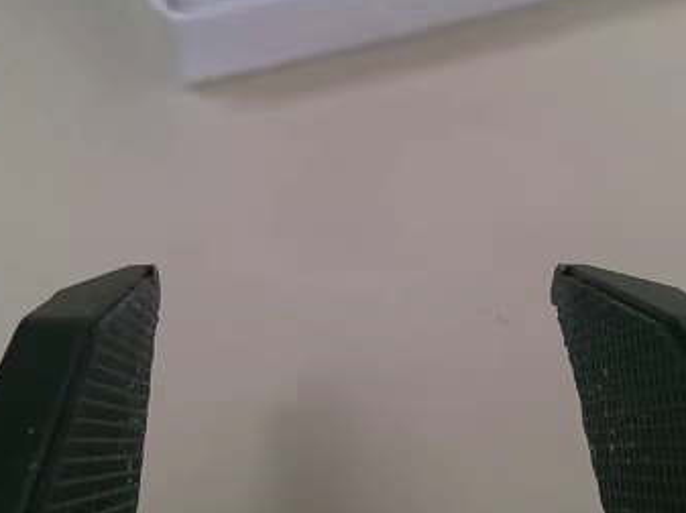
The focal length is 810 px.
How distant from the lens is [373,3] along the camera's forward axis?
0.567ft

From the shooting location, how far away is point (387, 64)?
0.169 m

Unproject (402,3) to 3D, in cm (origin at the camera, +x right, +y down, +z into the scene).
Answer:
(1.3, -5.5, 17.3)

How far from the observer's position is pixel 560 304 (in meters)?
0.104

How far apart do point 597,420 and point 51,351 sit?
0.059 meters

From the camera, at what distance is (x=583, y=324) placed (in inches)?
3.81

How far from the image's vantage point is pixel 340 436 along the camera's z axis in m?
0.125

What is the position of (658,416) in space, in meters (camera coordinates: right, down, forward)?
(0.029, 0.015, 0.077)

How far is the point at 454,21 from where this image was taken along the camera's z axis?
0.564 feet

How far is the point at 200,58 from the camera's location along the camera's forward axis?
0.168 m

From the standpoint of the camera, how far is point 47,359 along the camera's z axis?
2.73 inches

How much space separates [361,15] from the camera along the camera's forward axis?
17.2 cm

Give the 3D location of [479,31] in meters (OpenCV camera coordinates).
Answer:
(0.029, -0.048, 0.171)
